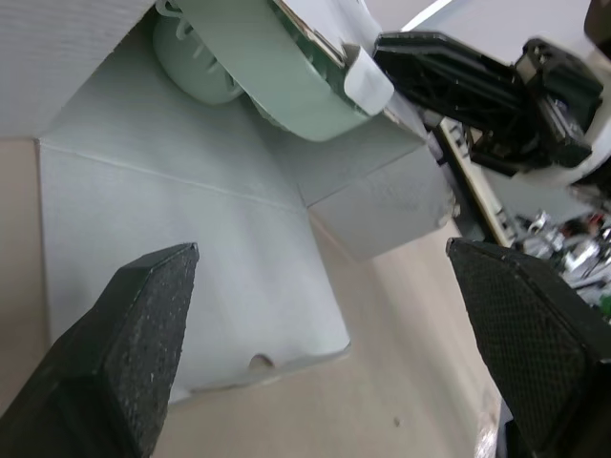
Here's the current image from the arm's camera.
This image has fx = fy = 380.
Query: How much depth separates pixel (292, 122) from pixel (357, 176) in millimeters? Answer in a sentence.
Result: My estimate is 67 millimeters.
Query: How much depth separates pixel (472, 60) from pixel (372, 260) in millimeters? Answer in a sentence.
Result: My estimate is 102 millimeters.
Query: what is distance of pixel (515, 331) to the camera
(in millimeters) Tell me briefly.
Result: Around 72 millimeters.
